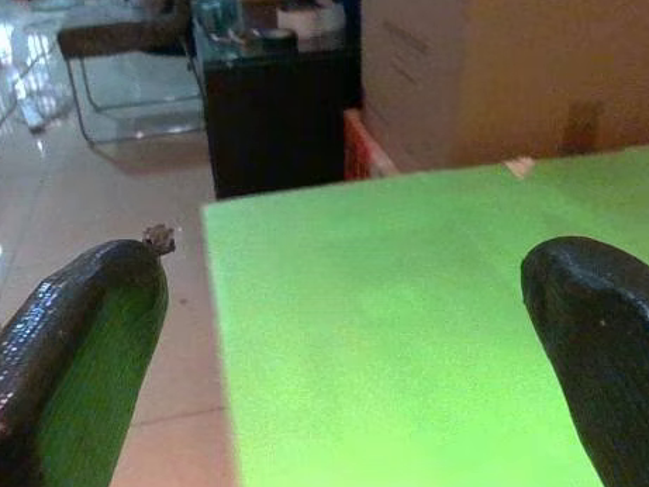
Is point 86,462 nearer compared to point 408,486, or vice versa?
point 86,462

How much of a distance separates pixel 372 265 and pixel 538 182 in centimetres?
23.8

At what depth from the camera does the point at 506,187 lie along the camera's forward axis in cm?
58.7

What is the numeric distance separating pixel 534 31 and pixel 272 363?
449 mm

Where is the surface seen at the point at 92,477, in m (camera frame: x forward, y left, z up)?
(0.074, 0.030, -0.030)

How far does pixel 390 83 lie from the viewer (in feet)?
2.617

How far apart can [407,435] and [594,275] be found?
272 millimetres

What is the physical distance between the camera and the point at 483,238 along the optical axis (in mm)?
511

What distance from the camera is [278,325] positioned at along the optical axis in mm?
415

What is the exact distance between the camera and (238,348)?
1.295 ft

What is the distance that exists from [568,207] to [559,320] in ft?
1.679

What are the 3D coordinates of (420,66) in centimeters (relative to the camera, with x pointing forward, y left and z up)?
(69.3, -11.9, 21.9)

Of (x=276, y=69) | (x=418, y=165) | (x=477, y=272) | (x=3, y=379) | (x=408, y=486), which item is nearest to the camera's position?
(x=3, y=379)

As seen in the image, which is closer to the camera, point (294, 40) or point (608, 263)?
point (608, 263)

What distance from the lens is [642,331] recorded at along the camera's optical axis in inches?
2.84

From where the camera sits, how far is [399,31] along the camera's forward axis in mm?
739

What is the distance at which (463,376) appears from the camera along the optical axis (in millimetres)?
374

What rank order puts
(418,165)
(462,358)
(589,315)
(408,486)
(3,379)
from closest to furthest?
1. (3,379)
2. (589,315)
3. (408,486)
4. (462,358)
5. (418,165)

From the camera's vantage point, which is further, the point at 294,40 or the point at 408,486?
the point at 294,40

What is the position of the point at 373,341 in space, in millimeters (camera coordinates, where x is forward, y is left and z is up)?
(401, -34, -68)

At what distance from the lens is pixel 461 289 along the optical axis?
45.0cm

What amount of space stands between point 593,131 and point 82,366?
0.724 m
